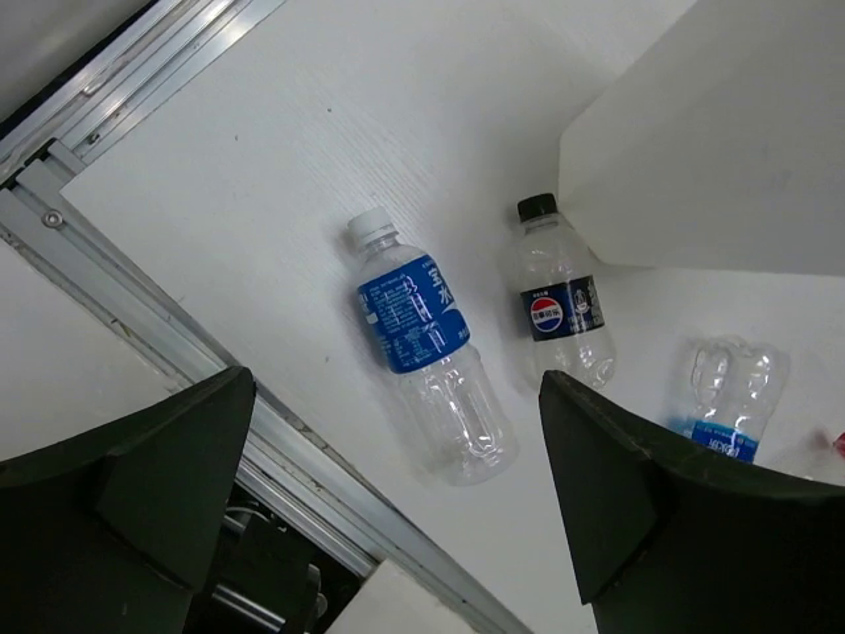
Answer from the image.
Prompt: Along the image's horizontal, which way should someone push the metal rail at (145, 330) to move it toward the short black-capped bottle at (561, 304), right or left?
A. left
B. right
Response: B.

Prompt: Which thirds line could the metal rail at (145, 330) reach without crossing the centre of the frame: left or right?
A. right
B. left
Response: B.

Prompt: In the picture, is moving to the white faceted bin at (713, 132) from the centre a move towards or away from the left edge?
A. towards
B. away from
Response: B.

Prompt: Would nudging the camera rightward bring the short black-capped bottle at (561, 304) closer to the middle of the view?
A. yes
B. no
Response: A.

